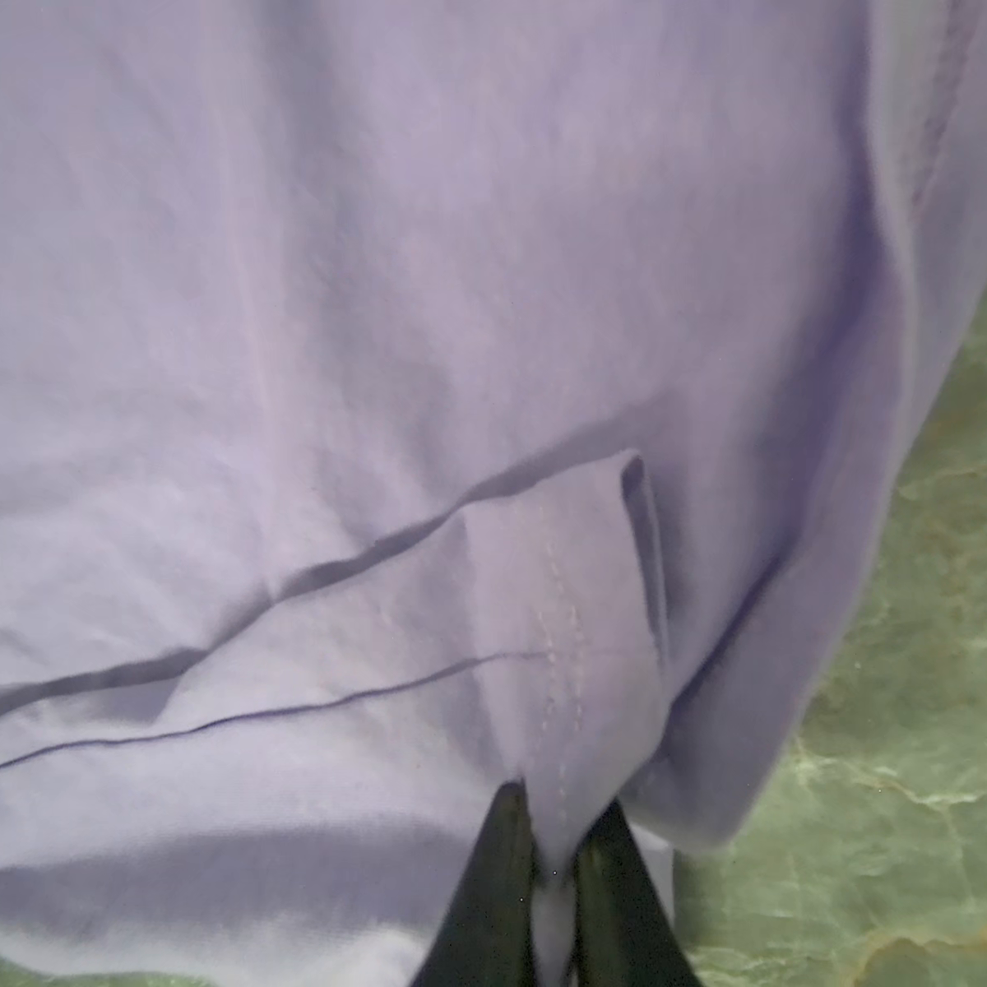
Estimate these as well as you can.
Which way is the lavender shirt located at x=363, y=364 from the fingertips, left or right, and how far? Measure in cm. left: 3.5
What's the depth of the lavender shirt located at x=363, y=364 in this frame? Measure in cm. Digits only. 10.0
State the up/down offset of the lavender shirt located at x=363, y=364 from the gripper's pointing line in the gripper's frame. Measure in cm. up: 6.2
